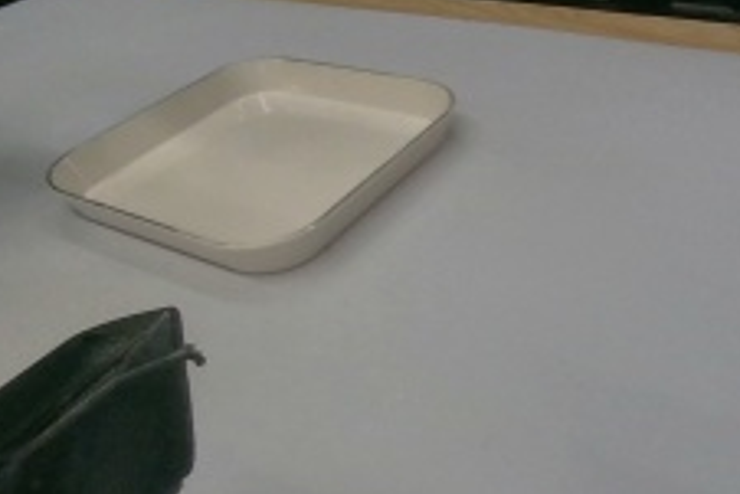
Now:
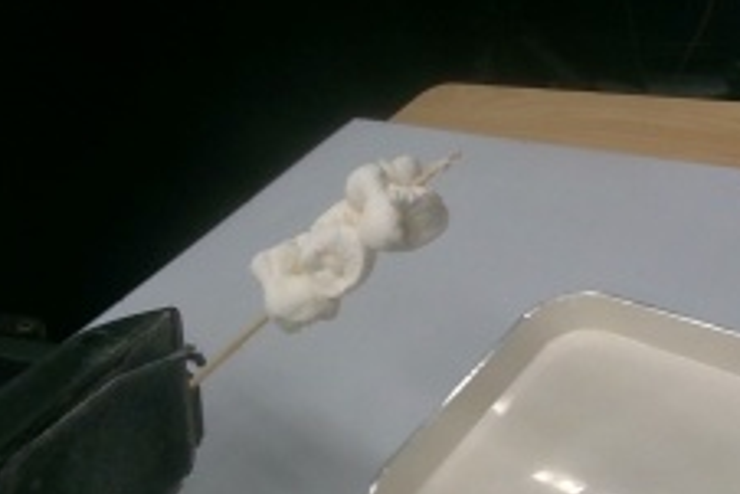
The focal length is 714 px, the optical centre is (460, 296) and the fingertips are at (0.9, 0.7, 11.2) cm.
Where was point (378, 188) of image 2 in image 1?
out of view
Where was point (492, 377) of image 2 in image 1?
[186, 105]
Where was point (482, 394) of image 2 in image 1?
[176, 117]
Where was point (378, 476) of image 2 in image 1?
[64, 156]
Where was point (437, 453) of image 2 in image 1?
[130, 149]
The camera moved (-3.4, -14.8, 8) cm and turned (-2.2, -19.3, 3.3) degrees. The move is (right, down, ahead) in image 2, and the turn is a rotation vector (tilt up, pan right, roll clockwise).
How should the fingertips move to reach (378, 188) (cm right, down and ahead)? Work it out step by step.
In image 1: out of view, so can't triangulate
Depth by eye ≈ 18.0 cm
Right of the camera = (x - centre x) · depth / focal length = (378 - 460) · 18.0 / 714 = -2.1 cm
Down from the camera = (y - centre y) · depth / focal length = (188 - 296) · 18.0 / 714 = -2.7 cm
From the fingertips = (right, down, depth) - fingertips = (-2.1, -2.7, 18.0) - (0.9, 0.7, 11.2) = (-3.0, -3.4, 6.8) cm
Between the fingers? no
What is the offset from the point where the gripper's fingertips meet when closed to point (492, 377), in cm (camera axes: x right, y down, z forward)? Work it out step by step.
In image 1: (186, 105)
Lens distortion: small
Without the rotation = (186, 105) rotated by (2.2, 19.3, -3.3) degrees = (427, 98)
Disparity in y = 98 - 377 = -279 px
Pixels from centre = 98 - 296 = -198 px
Depth = (focal length · move down - pixels from centre · move ahead) / disparity = (714 · (-14.8) - (-198) · 8) / (-279) = (-10567.2 - (-1584)) / (-279) = -8983.2 / (-279) = 32.2 cm
Right of the camera = (x - centre x) · depth / focal length = (492 - 460) · 32.2 / 714 = 1.4 cm
Down from the camera = (y - centre y) · depth / focal length = (377 - 296) · 32.2 / 714 = 3.7 cm
From the fingertips = (right, down, depth) - fingertips = (1.4, 3.7, 32.2) - (0.9, 0.7, 11.2) = (0.5, 3.0, 21.0) cm
Between the fingers? no
